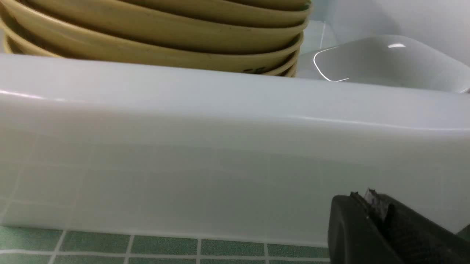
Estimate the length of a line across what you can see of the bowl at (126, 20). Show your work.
Actual span ≈ 12.4 cm
Opposite edges: (53, 15), (292, 39)
Span in pixels = √((292 − 53)² + (39 − 15)²) = 240 px
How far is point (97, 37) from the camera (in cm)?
14.9
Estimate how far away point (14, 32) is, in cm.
16.9
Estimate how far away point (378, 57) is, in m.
0.279
